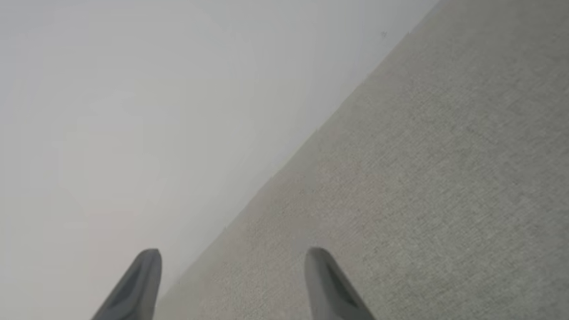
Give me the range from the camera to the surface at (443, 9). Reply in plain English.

Relative to the camera, the surface at (443, 9) sits at a depth of 371 mm.

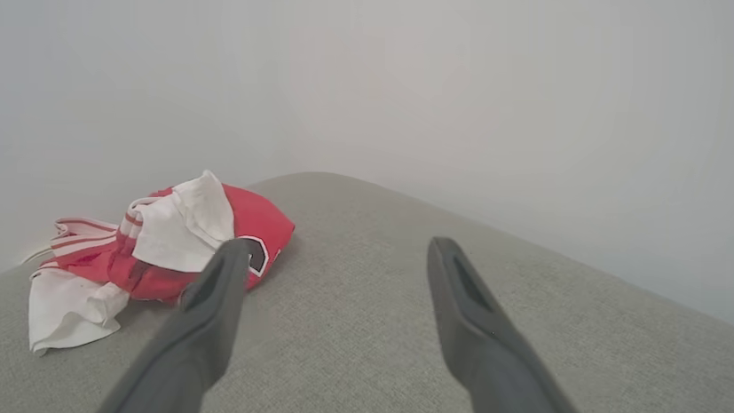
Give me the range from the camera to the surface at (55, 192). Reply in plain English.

Relative to the camera, the surface at (55, 192) sits at a depth of 809 mm.

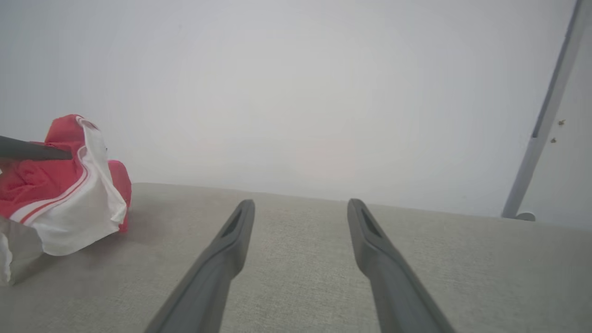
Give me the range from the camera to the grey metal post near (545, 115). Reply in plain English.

Relative to the camera, the grey metal post near (545, 115) sits at a depth of 456 mm.

